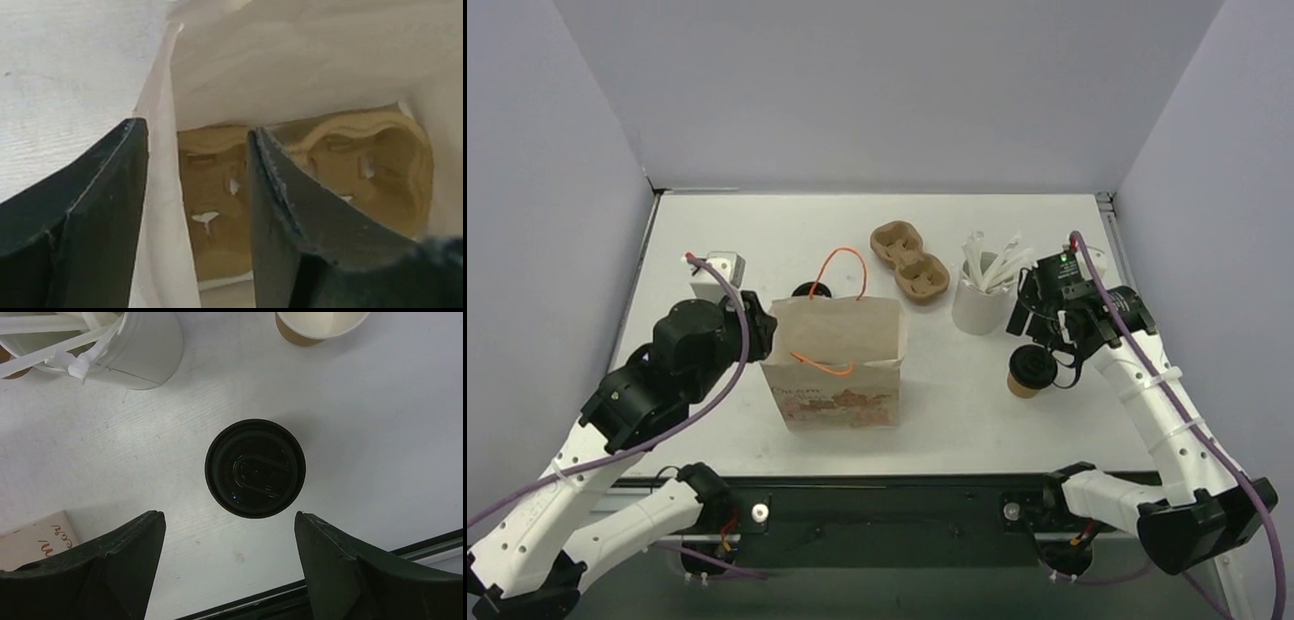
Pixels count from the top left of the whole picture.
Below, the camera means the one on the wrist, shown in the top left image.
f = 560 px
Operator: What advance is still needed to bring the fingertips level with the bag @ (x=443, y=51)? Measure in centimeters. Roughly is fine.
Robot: 13
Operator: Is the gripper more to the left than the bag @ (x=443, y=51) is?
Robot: Yep
